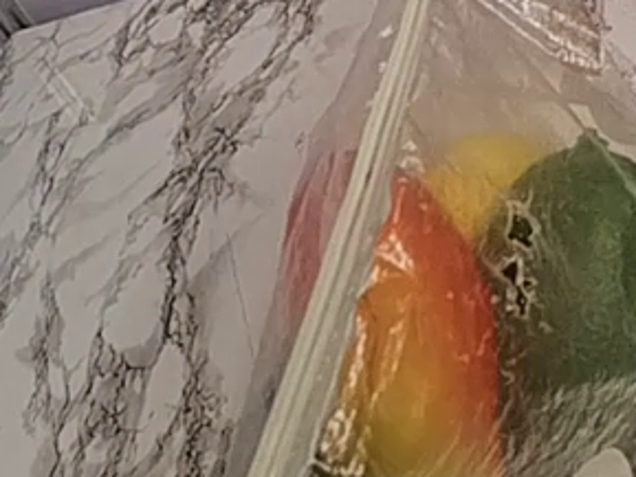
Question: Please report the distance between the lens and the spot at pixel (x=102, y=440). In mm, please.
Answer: About 393 millimetres

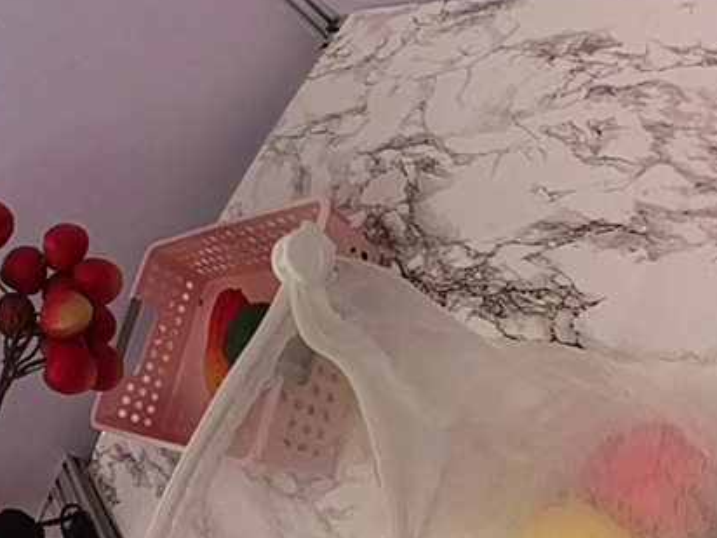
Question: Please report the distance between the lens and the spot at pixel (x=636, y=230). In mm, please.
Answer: About 358 millimetres

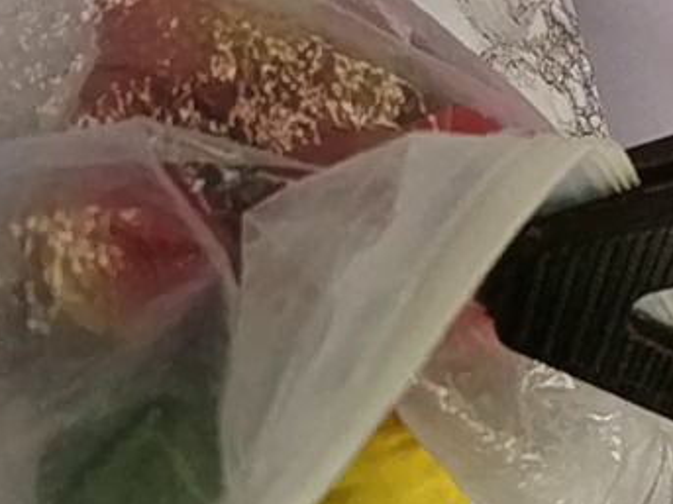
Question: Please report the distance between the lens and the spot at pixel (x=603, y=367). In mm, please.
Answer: About 75 millimetres

